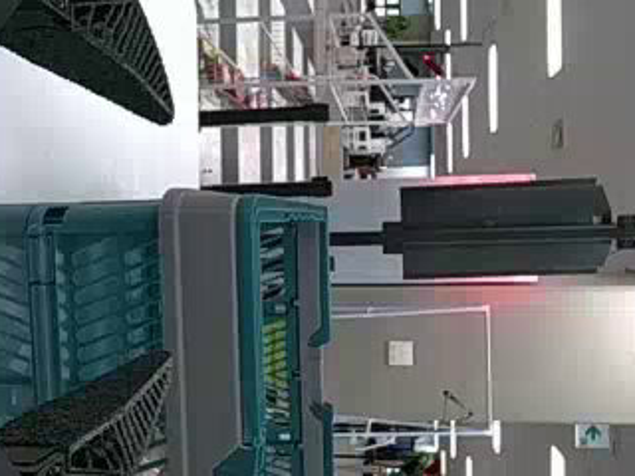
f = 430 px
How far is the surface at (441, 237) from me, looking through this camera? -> Around 1.43 meters.
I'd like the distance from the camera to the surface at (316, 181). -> Around 1.77 meters.
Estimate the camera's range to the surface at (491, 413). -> Around 2.01 meters.
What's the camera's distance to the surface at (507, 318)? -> Around 2.15 meters.
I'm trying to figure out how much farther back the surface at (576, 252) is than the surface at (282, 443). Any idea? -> Around 0.87 meters.
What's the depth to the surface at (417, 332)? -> Around 2.23 meters.
